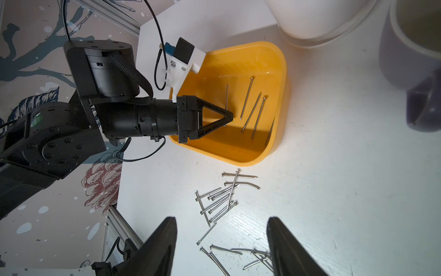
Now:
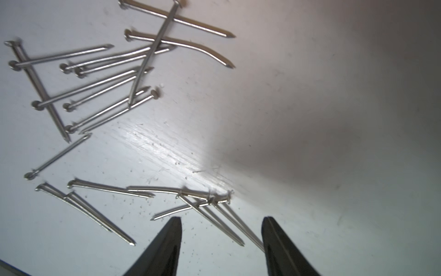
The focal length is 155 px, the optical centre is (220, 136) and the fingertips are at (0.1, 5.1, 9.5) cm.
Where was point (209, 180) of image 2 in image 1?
[264, 244]
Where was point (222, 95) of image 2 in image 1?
[259, 200]
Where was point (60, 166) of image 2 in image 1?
[207, 238]
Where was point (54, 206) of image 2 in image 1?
[204, 260]
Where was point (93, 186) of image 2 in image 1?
[218, 248]
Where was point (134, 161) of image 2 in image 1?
[232, 234]
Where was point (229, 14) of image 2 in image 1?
[254, 170]
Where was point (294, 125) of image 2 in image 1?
[294, 210]
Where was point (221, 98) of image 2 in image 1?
[259, 201]
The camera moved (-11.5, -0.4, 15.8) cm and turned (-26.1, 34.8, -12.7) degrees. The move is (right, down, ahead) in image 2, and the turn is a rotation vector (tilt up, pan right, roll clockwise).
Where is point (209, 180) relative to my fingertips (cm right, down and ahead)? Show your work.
In image 1: (264, 244)
Lens distortion: small
Without the rotation = (264, 244) rotated by (26.1, -34.8, 12.7) degrees = (152, 158)
Parallax in x = 152 - 209 = -57 px
Pixels from centre = 152 - 220 = -68 px
Depth = (focal length * move right - pixels from centre * move ahead) / parallax = (155 * (-11.5) - (-68) * 15.8) / (-57) = (-1782.5 - (-1074.4)) / (-57) = -708.1 / (-57) = 12.4 cm
Right of the camera ≈ -0.9 cm
Down from the camera ≈ 3.3 cm
From the fingertips = (right, down, depth) - fingertips = (-0.9, 3.3, 12.4) - (0.1, 5.1, 9.5) = (-1.0, -1.8, 2.9) cm
If I closed now, would that point be between the fingertips? no
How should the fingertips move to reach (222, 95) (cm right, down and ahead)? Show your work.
In image 1: (259, 200)
Lens distortion: small
Without the rotation = (259, 200) rotated by (26.1, -34.8, 12.7) degrees = (154, 122)
Parallax in x = 154 - 222 = -68 px
Pixels from centre = 154 - 220 = -66 px
Depth = (focal length * move right - pixels from centre * move ahead) / parallax = (155 * (-11.5) - (-66) * 15.8) / (-68) = (-1782.5 - (-1042.8)) / (-68) = -739.7 / (-68) = 10.9 cm
Right of the camera ≈ 0.1 cm
Down from the camera ≈ -2.7 cm
From the fingertips = (right, down, depth) - fingertips = (0.1, -2.7, 10.9) - (0.1, 5.1, 9.5) = (0.0, -7.8, 1.4) cm
If I closed now, would that point be between the fingertips? no
